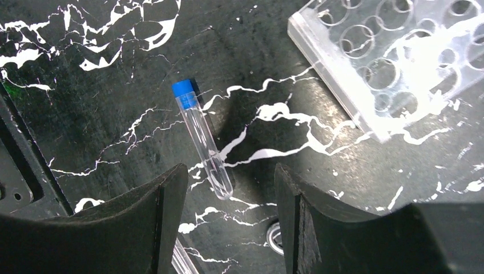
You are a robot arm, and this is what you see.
**width of the blue-capped tube @ x=182, y=88, in inches? Leave out the unit.**
0.5

**I'd like the real length of the blue-capped tube @ x=182, y=88, please. Use inches. Leave out the unit.**
3.5

